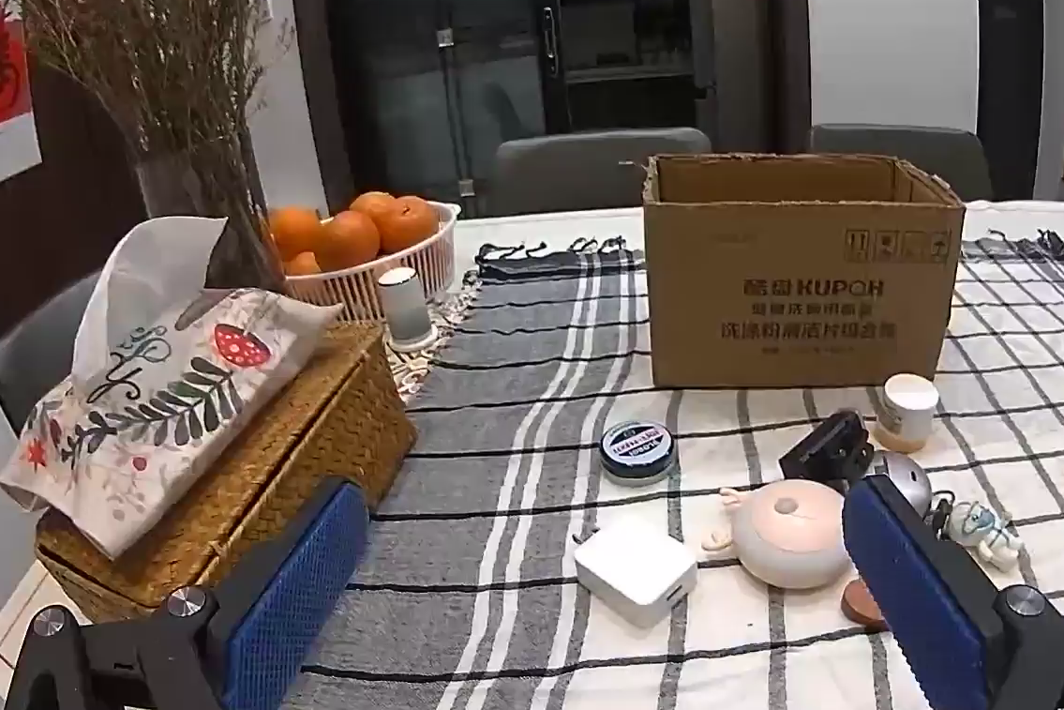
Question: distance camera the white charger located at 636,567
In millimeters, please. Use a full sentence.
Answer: Measured from the camera, the white charger located at 636,567 is 272 millimeters away.

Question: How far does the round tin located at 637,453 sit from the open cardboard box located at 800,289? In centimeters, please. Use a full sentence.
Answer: As the crow flies, the open cardboard box located at 800,289 to the round tin located at 637,453 is 15.8 centimeters.

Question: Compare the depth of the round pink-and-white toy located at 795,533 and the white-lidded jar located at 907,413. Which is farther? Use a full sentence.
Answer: Depth comparison of the round pink-and-white toy located at 795,533 and the white-lidded jar located at 907,413: the farther is the white-lidded jar.

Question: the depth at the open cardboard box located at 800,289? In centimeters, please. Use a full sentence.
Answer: In this image, the depth of the open cardboard box located at 800,289 is roughly 38.5 centimeters.

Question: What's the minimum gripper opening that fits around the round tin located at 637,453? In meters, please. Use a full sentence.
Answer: The real width of the round tin located at 637,453 is roughly 0.049 meters.

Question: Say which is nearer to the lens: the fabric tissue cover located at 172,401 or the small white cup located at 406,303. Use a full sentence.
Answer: Out of the fabric tissue cover located at 172,401 and the small white cup located at 406,303, closest to the camera is the fabric tissue cover.

